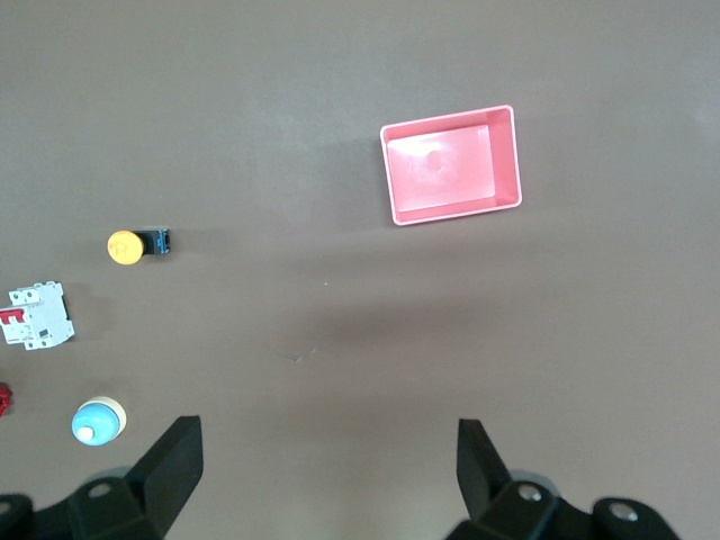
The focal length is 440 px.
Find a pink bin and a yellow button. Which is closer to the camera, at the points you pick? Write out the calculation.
Pink bin: pixel (451, 165), depth ≈ 54.1 cm
Yellow button: pixel (126, 248), depth ≈ 48.9 cm
Compare the depths: 48.9 < 54.1
Answer: yellow button
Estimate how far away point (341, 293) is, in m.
0.575
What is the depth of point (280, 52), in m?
0.518
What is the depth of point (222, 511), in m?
0.641
